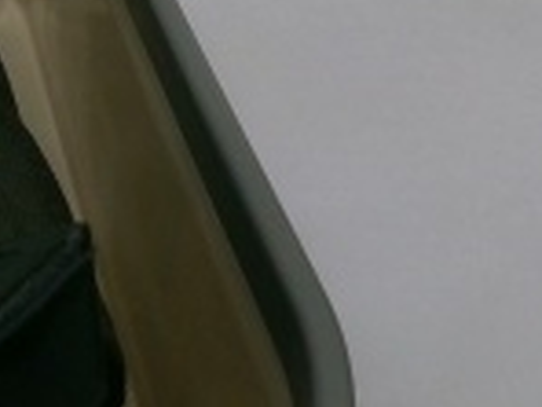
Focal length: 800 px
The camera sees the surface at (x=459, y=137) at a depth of 26.7 centimetres.
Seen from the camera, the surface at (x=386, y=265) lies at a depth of 22.2 centimetres.
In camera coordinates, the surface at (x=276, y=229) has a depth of 9.9 centimetres.
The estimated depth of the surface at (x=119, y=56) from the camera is 15.2 centimetres.
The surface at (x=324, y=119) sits 26.6 centimetres from the camera.
